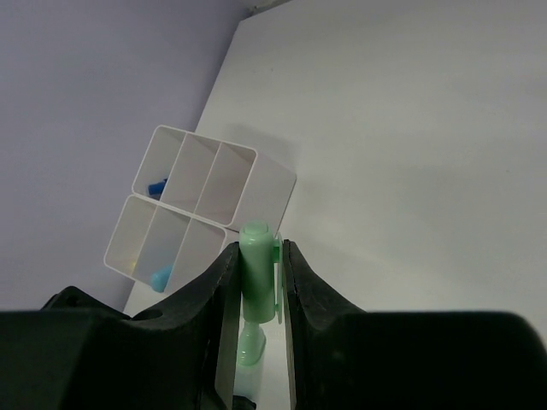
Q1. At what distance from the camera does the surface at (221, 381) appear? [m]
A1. 0.096 metres

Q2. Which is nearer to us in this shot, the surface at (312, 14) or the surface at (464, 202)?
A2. the surface at (464, 202)

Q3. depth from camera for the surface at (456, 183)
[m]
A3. 0.283 metres

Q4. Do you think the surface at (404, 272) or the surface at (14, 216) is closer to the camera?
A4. the surface at (404, 272)

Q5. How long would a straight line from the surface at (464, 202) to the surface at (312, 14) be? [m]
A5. 0.396 metres

